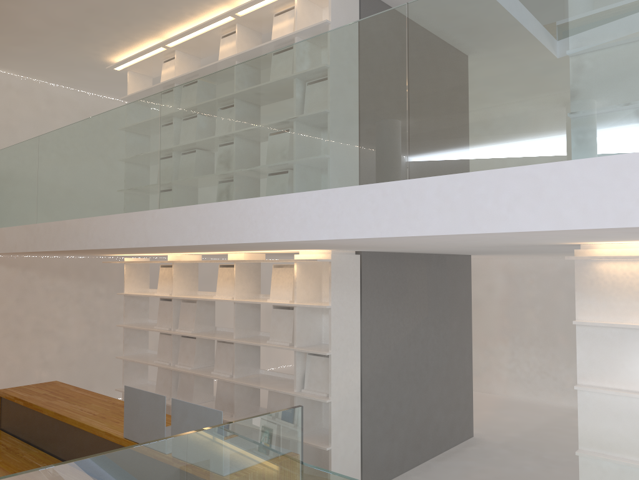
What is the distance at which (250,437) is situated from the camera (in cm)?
243

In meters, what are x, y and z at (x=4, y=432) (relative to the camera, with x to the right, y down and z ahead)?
(-2.72, 1.66, 4.77)

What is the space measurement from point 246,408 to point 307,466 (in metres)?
2.21

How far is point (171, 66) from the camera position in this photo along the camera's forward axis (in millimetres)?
5497

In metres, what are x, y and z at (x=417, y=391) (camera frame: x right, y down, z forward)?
(0.85, 1.31, 4.79)

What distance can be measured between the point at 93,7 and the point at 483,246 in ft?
12.4

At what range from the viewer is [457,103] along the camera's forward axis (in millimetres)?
2155

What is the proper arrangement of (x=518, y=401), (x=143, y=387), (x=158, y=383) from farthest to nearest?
(x=518, y=401)
(x=143, y=387)
(x=158, y=383)

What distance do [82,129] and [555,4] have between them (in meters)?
3.45

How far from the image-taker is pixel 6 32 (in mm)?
5162

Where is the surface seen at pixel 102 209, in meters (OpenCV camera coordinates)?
(-1.55, -0.22, 3.94)

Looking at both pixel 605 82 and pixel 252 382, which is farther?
pixel 252 382

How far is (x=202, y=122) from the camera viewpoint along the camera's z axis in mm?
3214

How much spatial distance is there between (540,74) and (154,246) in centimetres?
230

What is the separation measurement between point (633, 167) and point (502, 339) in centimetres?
610

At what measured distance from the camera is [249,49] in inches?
179

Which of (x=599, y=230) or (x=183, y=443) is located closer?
(x=599, y=230)

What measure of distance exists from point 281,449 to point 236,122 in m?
1.69

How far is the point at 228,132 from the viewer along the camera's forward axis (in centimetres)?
305

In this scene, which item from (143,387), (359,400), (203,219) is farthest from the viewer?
(143,387)

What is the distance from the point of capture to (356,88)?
8.14 ft

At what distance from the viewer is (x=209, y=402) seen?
202 inches

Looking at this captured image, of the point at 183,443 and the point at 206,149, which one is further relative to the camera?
the point at 206,149
